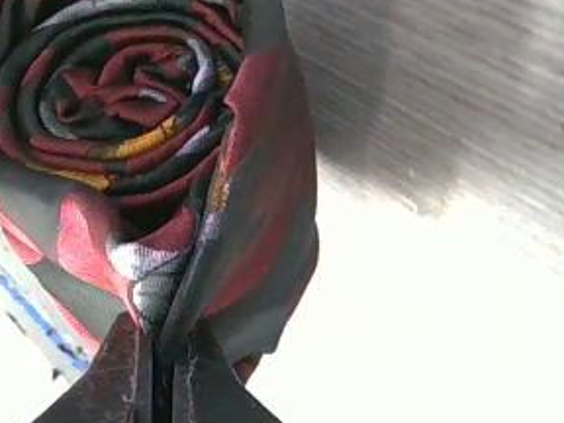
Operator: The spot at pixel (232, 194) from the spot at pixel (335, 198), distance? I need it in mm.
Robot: ~82 mm
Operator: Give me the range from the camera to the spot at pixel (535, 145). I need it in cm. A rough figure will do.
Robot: ~15 cm
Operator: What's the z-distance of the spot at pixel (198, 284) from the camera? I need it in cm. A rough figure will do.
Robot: ~12 cm
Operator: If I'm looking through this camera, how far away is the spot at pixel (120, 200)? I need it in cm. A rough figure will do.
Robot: ~13 cm
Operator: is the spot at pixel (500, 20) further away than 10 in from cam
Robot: no
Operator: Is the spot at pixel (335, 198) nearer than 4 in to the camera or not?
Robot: no
